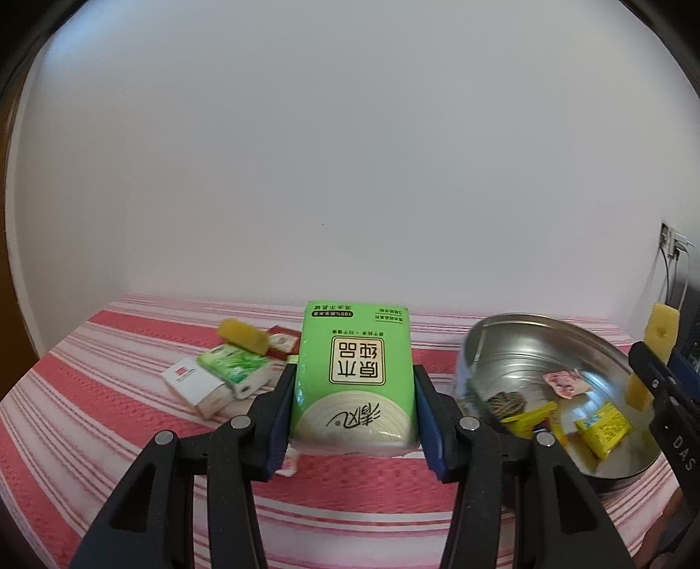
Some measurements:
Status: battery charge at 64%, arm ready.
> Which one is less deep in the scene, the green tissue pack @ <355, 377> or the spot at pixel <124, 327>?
The green tissue pack @ <355, 377>
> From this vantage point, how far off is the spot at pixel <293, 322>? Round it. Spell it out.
Forty-one centimetres
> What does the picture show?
Robot grippers work over a table with a red and white striped cloth, where small packages lie to the left and a round metal pan holds several items on the right.
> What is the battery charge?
64%
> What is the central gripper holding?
A green and white package with Chinese text.
